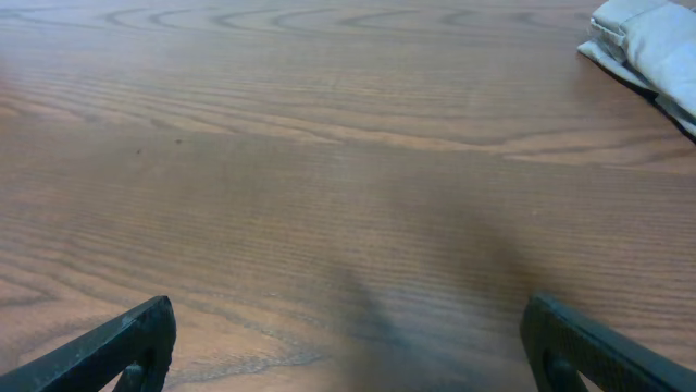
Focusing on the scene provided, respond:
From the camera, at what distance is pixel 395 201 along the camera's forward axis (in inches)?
10.78

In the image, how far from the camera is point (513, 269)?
0.756 ft

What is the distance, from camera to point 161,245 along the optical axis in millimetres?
263

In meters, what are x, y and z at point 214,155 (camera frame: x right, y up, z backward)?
(-0.119, 0.036, -0.324)

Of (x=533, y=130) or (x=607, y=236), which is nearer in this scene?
(x=607, y=236)

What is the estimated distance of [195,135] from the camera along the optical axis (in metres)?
0.343

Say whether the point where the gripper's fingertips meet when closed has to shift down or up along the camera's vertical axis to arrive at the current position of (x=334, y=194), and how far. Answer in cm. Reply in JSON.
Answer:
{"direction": "up", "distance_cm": 3.5}

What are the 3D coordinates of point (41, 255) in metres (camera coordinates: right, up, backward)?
(-0.230, -0.046, -0.266)

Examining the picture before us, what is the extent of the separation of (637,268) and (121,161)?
1.371ft

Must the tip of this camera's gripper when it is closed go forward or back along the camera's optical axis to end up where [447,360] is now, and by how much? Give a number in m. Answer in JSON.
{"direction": "forward", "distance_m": 0.103}

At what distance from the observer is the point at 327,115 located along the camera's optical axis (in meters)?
0.348

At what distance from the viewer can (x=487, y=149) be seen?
0.302 m

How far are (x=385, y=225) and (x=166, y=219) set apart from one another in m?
0.172

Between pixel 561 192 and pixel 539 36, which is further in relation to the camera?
pixel 539 36

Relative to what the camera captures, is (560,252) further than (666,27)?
No

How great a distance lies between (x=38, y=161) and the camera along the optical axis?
1.104 feet

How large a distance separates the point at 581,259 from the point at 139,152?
375mm

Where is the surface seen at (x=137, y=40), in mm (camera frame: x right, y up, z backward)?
(-289, 214, -487)

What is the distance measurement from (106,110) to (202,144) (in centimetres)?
14.4

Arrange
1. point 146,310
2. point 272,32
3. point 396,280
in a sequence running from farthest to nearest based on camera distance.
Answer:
1. point 272,32
2. point 396,280
3. point 146,310

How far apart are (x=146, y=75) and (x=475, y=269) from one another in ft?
1.396

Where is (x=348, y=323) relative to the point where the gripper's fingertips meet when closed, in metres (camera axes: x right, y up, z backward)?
(0.002, -0.044, -0.121)

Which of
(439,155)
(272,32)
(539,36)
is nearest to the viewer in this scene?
(439,155)

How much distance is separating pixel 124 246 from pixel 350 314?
18.0 centimetres

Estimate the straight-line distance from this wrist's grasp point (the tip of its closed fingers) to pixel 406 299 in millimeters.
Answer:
137

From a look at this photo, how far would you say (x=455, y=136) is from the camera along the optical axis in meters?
0.315

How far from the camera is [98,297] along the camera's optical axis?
9.42 inches
